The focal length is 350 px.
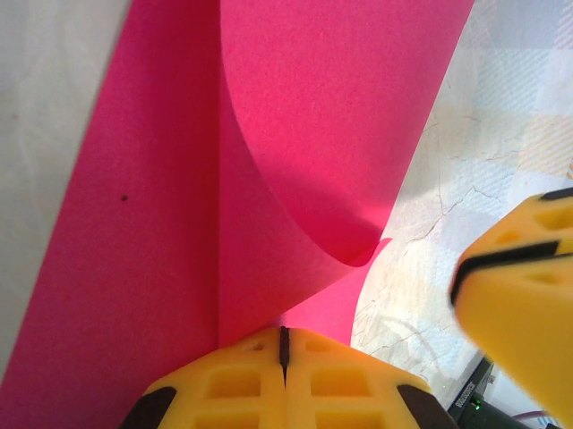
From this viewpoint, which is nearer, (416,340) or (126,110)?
(126,110)

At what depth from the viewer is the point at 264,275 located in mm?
81

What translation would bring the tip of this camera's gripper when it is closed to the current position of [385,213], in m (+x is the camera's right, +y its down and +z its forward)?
(0.034, -0.036, 0.024)

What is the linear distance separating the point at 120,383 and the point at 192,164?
4.1cm

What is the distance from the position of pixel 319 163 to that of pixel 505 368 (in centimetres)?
6.0

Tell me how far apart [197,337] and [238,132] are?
0.04 meters

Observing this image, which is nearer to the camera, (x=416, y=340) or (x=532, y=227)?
(x=532, y=227)

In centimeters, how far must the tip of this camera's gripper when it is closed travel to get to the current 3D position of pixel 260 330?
1.0

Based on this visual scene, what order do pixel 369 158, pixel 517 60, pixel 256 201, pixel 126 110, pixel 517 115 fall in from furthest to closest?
1. pixel 517 115
2. pixel 517 60
3. pixel 369 158
4. pixel 256 201
5. pixel 126 110

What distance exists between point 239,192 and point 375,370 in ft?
0.14

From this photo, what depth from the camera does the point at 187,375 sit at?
0.07 metres

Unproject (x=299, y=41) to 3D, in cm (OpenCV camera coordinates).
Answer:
(0.4, -3.4, 6.9)

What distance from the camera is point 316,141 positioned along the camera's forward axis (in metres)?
0.08

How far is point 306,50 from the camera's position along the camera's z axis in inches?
2.80

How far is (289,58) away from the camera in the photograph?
68 mm

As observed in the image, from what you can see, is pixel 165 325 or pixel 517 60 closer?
pixel 165 325

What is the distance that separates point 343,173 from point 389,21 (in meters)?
0.04

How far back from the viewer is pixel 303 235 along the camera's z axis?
0.09 meters

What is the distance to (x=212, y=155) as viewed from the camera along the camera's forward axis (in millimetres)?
62

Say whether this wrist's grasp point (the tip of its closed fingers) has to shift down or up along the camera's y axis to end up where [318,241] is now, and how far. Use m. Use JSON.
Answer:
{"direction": "up", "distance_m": 0.028}

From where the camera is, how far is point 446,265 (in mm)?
188

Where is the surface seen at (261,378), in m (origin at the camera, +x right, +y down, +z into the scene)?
(-0.004, 0.031, 0.067)

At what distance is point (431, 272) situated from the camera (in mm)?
173

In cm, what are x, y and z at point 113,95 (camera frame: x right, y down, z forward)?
(-2.3, -1.7, 4.8)

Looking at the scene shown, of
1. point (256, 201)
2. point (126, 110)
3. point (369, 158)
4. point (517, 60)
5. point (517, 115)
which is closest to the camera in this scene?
point (126, 110)

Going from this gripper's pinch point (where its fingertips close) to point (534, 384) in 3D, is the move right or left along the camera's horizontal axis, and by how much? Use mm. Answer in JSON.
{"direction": "right", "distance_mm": 49}

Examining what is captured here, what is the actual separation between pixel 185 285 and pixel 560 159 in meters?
0.46
